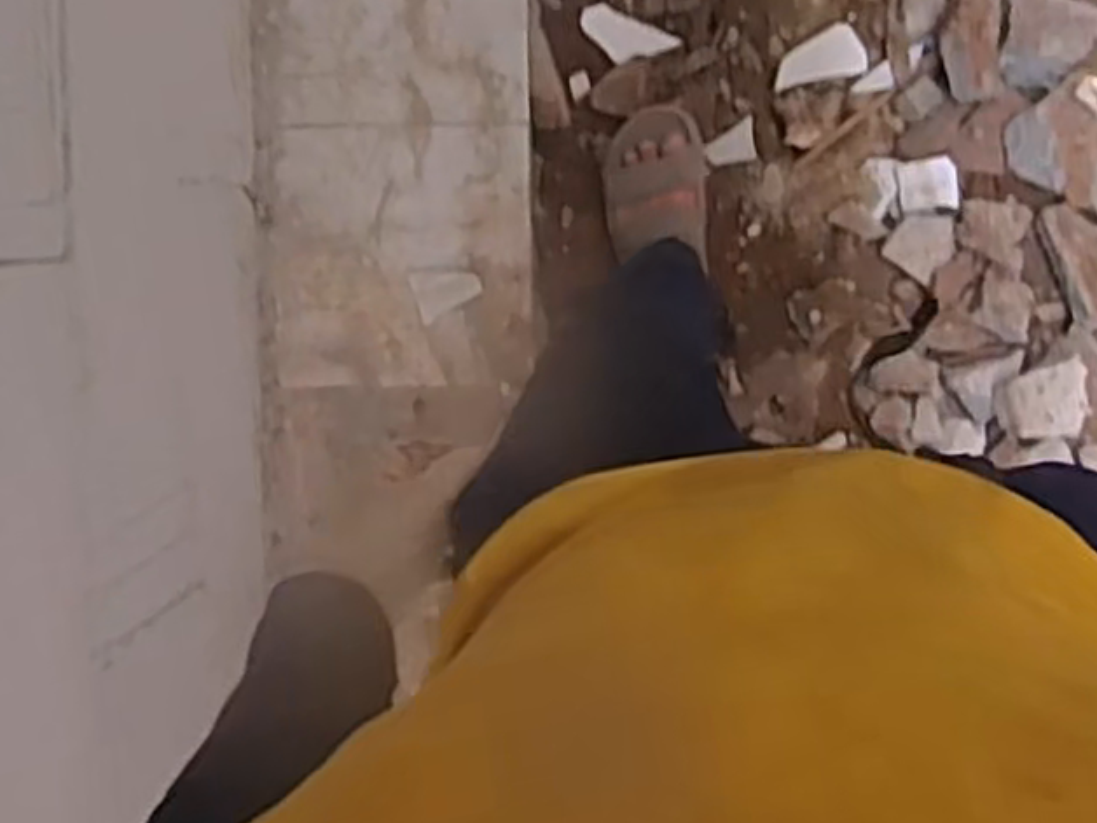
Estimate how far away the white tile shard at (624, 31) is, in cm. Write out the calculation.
Edges: (582, 9), (674, 51)
Real size: about 12.0 cm
Size in pixels = sqrt((674 - 582)^2 + (51 - 9)^2) = 101 px
Focal length: about 1230 px
Depth = focal length * real size / size in pixels = 1230 * 12.0 / 101 = 146.1 cm
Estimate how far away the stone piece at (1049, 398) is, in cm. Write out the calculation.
Edges: (1000, 398), (1089, 398)
Real size: about 9.8 cm
Size in pixels = 1089 - 1000 = 89 px
Depth = focal length * real size / size in pixels = 1230 * 9.8 / 89 = 135.4 cm
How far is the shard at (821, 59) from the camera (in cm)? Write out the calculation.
Edges: (776, 74), (868, 55)
Real size: about 10.5 cm
Size in pixels = sqrt((868 - 776)^2 + (74 - 55)^2) = 94 px
Depth = focal length * real size / size in pixels = 1230 * 10.5 / 94 = 137.4 cm
